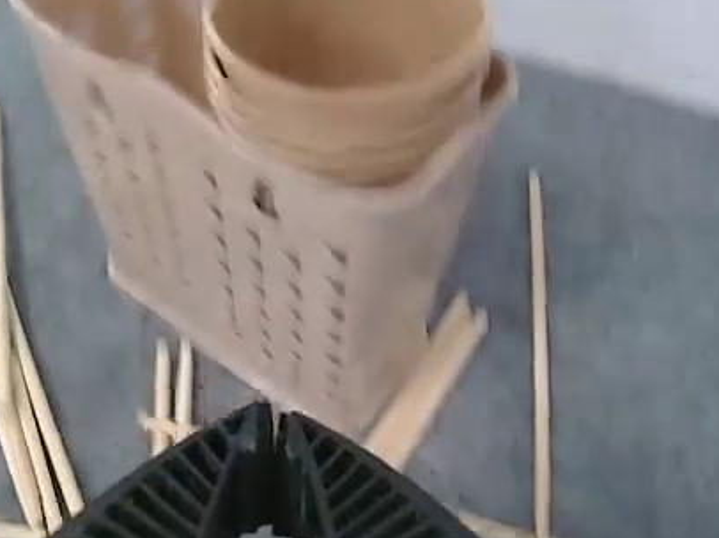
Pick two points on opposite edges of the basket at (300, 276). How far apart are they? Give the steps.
Physical size ≈ 15.0 cm
Edge pixels: (37, 58), (446, 257)
Apparent size = √((446 − 37)² + (257 − 58)²) = 455 px
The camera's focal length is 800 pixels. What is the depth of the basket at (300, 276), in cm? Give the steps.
Distance from the camera = focal length × physical size / apparent size = 800 × 15.0 / 455 = 26.4 cm
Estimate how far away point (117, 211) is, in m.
0.30
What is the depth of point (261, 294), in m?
0.28
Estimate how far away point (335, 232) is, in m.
0.22
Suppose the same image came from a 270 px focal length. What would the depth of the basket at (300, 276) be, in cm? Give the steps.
Distance from the camera = focal length × physical size / apparent size = 270 × 15.0 / 455 = 8.9 cm
